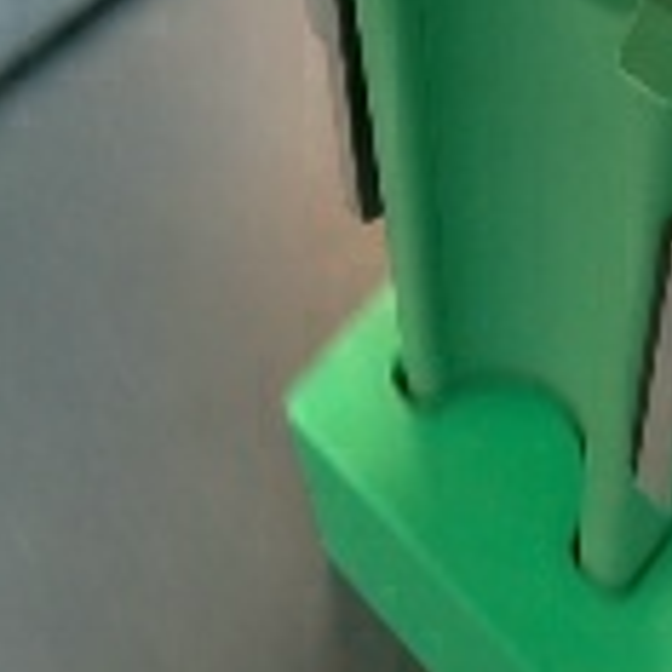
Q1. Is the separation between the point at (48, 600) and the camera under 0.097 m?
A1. no

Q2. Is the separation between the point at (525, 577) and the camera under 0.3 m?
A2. yes

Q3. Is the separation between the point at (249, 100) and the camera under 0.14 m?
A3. no

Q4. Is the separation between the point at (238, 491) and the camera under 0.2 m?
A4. no

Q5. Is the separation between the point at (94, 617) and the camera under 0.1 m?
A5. no

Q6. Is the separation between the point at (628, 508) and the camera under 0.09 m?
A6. no

